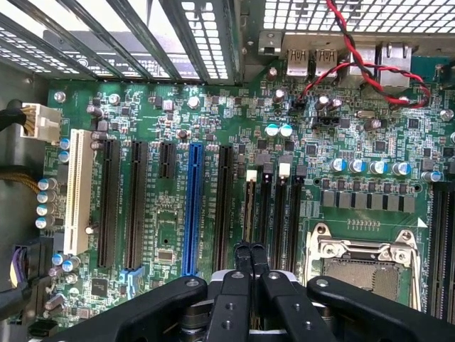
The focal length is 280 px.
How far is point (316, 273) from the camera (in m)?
0.189
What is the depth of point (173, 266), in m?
0.198
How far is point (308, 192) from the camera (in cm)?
19.1
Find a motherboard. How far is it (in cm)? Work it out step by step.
Location: (171, 174)
Edges: (41, 200), (437, 184)
Size in the image = √((437 - 41)² + (200 - 184)²) = 396 px
Physical size ≈ 27.1 cm
Depth = focal length · physical size / size in the image = 280 · 27.1 / 396 = 19.2 cm
